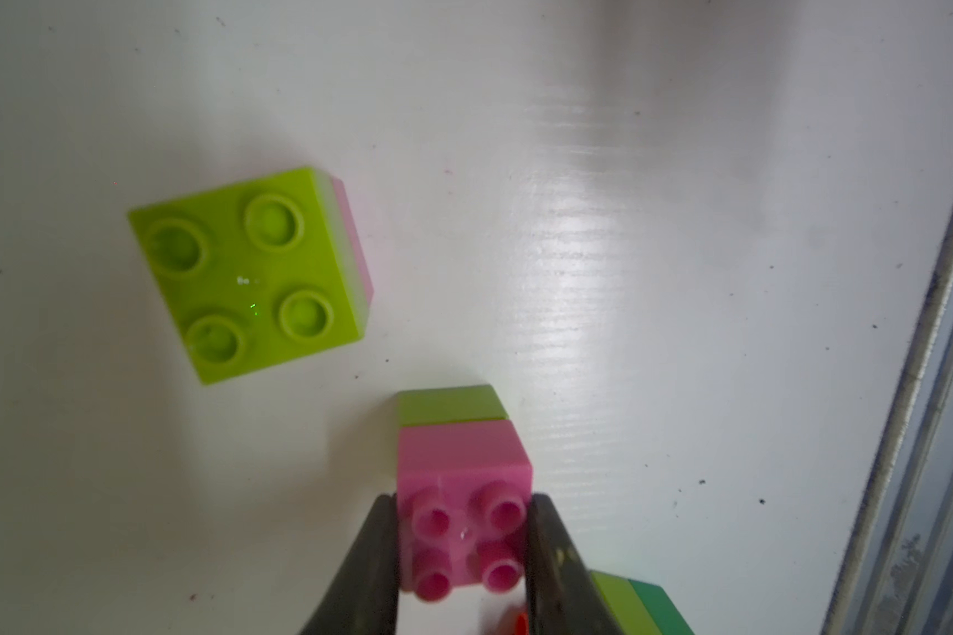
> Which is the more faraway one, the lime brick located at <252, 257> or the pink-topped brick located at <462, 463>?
pink-topped brick
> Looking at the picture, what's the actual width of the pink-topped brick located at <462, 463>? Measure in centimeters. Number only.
2.9
